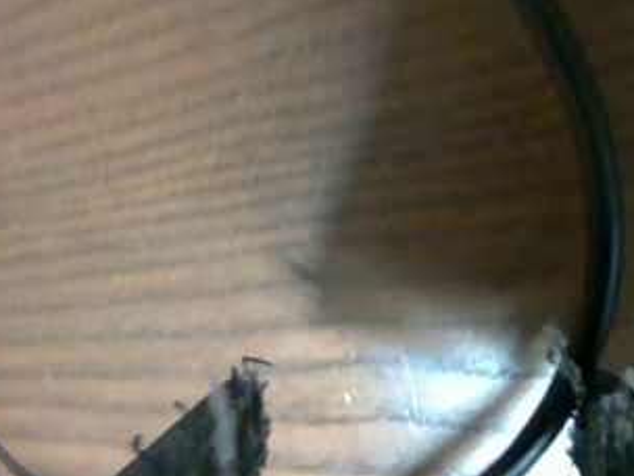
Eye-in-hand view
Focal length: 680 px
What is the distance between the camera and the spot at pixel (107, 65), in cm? Around 12.3 centimeters
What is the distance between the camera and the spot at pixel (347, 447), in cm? Around 12.7 centimeters
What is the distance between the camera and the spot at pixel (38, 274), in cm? Around 14.8 centimeters
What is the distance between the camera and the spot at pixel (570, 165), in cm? Around 9.2 centimeters
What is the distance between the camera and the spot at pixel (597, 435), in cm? Around 8.9 centimeters
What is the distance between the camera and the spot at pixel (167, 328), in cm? Around 13.7 centimeters
